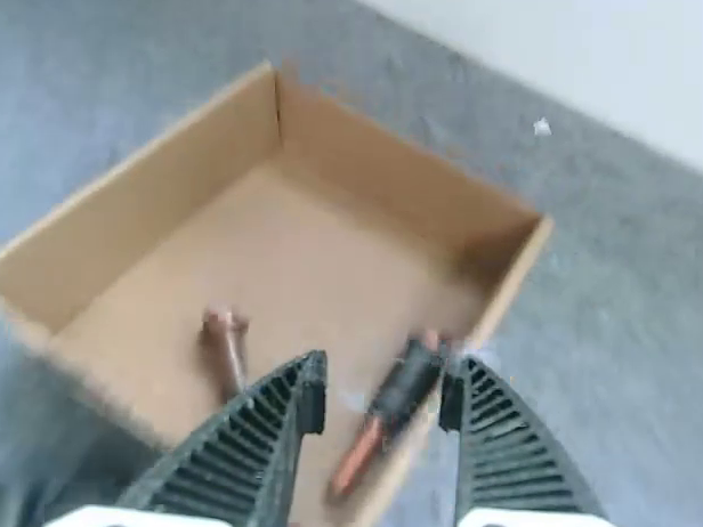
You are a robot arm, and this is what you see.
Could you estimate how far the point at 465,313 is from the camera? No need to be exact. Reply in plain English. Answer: About 24 cm from the camera.
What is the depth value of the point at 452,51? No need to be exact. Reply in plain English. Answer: The depth is 35 cm.
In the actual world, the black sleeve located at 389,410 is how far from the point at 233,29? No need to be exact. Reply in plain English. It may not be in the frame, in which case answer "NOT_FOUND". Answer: Somewhere around 27 cm.
